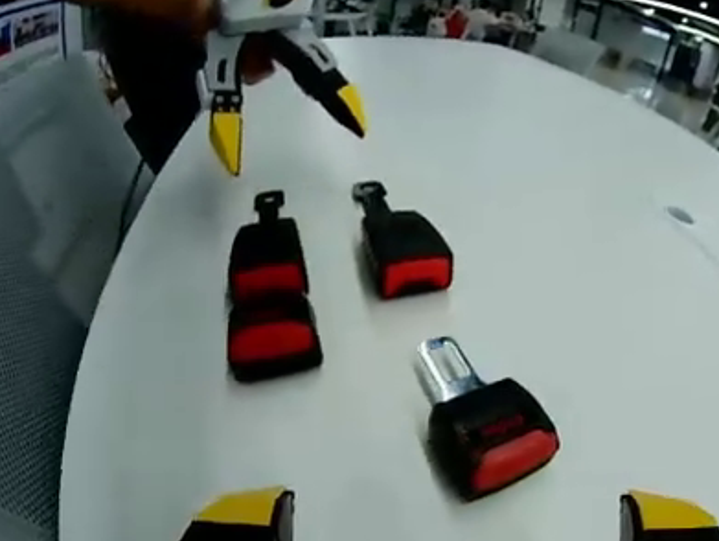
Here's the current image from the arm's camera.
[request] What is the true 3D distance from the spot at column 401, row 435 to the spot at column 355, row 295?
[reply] That's roughly 10.3 centimetres.
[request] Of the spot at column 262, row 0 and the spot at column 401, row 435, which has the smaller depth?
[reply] The spot at column 401, row 435 is closer.
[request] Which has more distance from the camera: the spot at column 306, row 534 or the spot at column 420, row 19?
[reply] It would be the spot at column 420, row 19.
